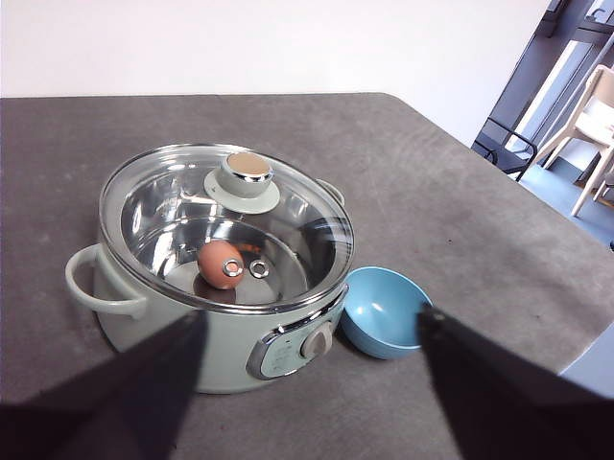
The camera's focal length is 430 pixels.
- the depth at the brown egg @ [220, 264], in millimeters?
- The depth of the brown egg @ [220, 264] is 454 mm.
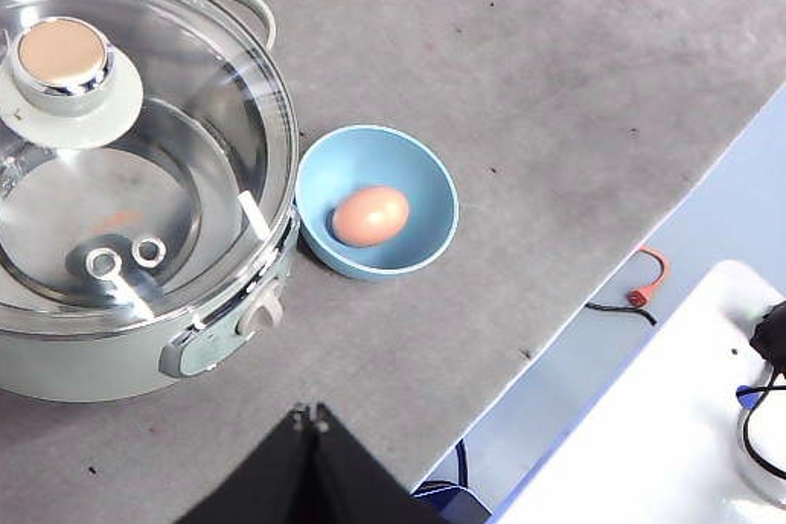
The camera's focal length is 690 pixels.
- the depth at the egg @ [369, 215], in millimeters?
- The depth of the egg @ [369, 215] is 495 mm.
